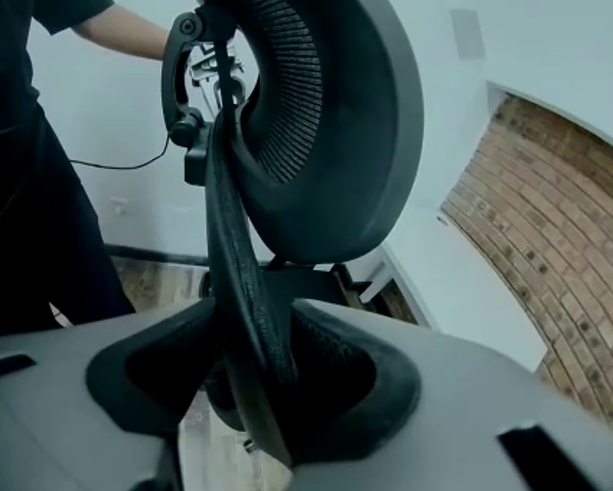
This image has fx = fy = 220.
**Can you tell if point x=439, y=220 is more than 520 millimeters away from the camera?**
yes

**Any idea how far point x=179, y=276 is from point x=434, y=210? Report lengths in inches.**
56.9 inches

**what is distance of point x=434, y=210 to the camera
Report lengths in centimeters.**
117.5 centimeters

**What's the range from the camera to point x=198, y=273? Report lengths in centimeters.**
113.4 centimeters

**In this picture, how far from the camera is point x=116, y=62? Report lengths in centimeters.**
38.6 centimeters

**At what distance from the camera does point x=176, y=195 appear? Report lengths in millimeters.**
811 millimeters

